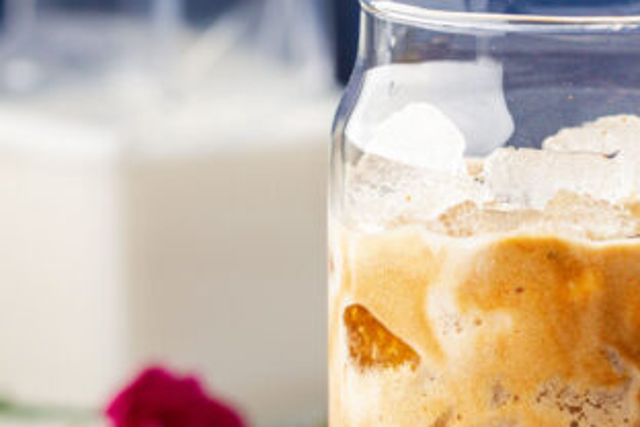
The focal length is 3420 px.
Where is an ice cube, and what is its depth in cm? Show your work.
Pixel: (550, 175)
Endpoints: (485, 175), (626, 177)
Size in the image = sqrt((626 - 485)**2 + (177 - 175)**2) = 141 px
Real size ~ 2.0 cm
Distance from the camera = focal length * real size / size in the image = 3420 * 2.0 / 141 = 48.5 cm
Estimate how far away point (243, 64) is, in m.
0.81
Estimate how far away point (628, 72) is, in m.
0.48
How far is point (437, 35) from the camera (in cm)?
48.6
